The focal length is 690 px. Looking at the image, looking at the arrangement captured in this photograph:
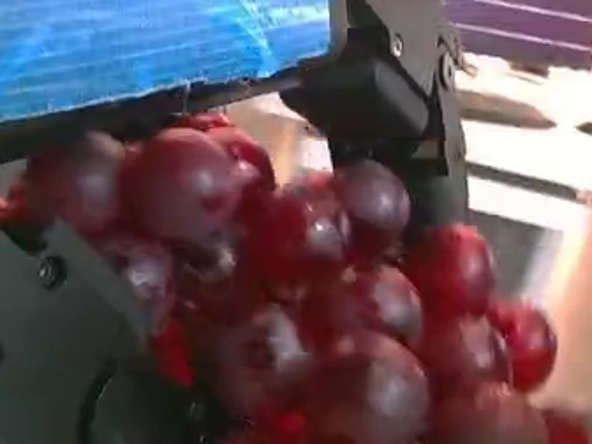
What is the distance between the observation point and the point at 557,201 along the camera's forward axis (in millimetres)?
1269

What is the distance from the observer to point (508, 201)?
1.276m

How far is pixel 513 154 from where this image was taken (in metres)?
1.221

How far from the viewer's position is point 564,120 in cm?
150.1

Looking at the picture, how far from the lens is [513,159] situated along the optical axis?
1.220 metres
